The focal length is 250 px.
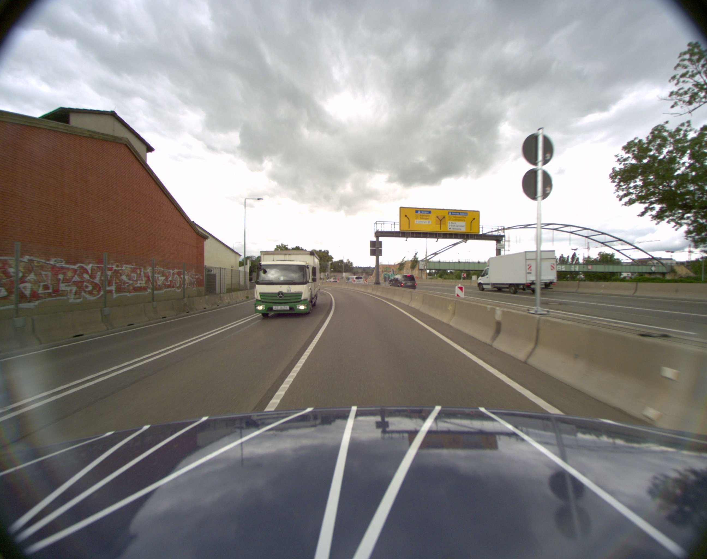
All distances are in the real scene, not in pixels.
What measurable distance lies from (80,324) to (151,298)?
6535mm

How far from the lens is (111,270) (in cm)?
1164

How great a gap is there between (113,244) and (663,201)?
106 ft

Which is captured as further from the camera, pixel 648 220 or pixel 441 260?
pixel 441 260

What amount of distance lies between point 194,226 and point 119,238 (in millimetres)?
7650

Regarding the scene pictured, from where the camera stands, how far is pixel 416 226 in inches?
1005

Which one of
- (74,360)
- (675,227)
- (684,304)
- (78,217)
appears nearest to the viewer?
(74,360)

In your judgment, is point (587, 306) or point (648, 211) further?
point (648, 211)

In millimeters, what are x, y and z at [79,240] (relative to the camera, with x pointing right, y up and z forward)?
(-11149, 1683, 10058)

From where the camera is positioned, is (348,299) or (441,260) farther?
(441,260)

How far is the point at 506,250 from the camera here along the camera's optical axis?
2787 centimetres

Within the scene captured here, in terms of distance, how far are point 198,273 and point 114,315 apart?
1123 cm

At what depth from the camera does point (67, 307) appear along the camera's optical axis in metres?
9.52

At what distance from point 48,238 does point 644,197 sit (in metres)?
31.0

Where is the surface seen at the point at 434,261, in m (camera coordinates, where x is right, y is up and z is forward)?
(21.27, 5.59, 66.58)

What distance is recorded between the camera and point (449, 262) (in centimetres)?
6717

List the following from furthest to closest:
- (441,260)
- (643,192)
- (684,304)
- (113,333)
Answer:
1. (441,260)
2. (643,192)
3. (684,304)
4. (113,333)

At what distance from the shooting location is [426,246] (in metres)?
47.3

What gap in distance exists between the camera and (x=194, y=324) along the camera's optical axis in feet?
35.0

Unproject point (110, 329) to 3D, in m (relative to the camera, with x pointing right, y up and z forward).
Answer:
(-9.16, -1.75, 9.33)

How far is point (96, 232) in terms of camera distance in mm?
10847

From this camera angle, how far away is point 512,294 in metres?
18.0

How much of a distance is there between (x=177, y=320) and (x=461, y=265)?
67494 millimetres
